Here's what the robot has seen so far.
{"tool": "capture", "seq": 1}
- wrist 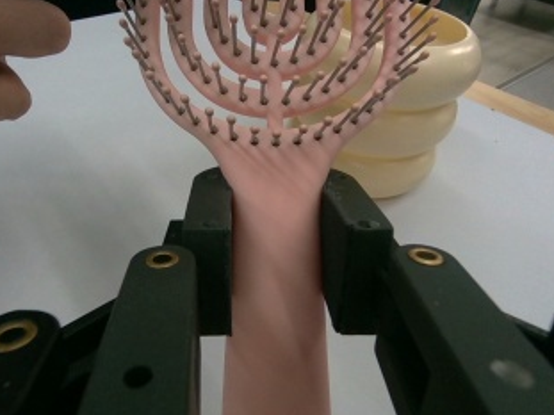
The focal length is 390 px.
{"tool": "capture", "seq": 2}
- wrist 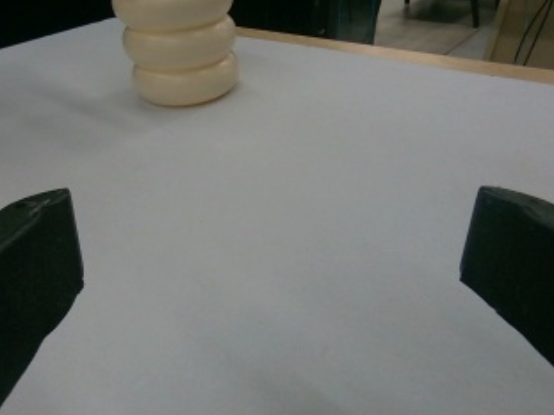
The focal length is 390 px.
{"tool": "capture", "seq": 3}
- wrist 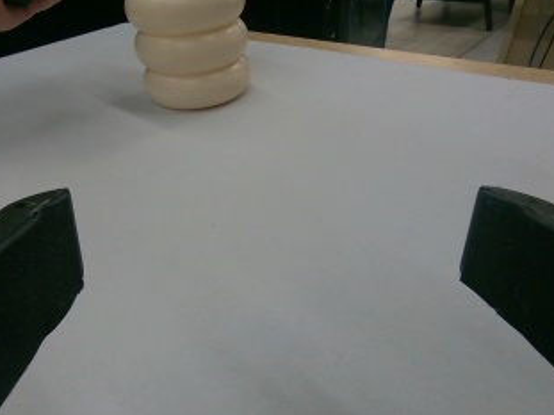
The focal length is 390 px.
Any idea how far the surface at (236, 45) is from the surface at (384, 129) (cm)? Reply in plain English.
The vector from the surface at (236, 45) to the surface at (384, 129) has a length of 14.3 centimetres.
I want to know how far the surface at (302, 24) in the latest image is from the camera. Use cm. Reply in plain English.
The surface at (302, 24) in the latest image has a depth from the camera of 149.1 centimetres.
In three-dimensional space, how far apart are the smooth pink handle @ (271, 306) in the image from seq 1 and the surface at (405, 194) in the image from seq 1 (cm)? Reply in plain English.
A string stretched from the smooth pink handle @ (271, 306) in the image from seq 1 to the surface at (405, 194) in the image from seq 1 would measure 20.2 centimetres.
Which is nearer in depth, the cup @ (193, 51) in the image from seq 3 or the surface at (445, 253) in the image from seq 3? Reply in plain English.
Checking the cup @ (193, 51) in the image from seq 3 against the surface at (445, 253) in the image from seq 3, the one with less depth is the surface at (445, 253) in the image from seq 3.
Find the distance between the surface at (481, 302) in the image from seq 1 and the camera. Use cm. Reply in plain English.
Relative to the camera, the surface at (481, 302) in the image from seq 1 sits at a depth of 6.6 centimetres.
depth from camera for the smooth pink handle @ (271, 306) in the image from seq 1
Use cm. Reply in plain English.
The camera sees the smooth pink handle @ (271, 306) in the image from seq 1 at a depth of 9.3 centimetres.
